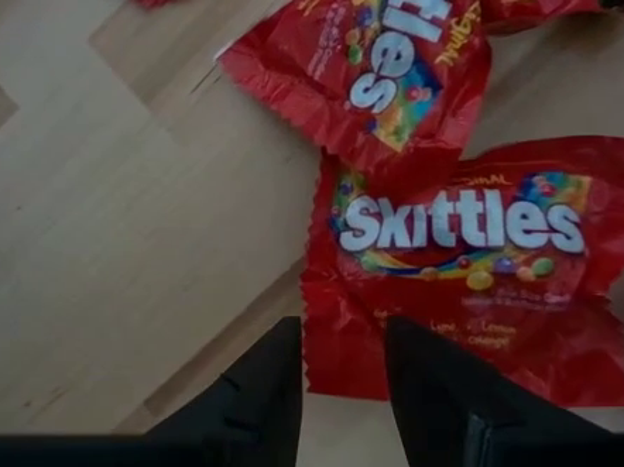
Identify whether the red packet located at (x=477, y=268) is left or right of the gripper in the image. Right
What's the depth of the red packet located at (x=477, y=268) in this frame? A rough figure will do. 11 cm
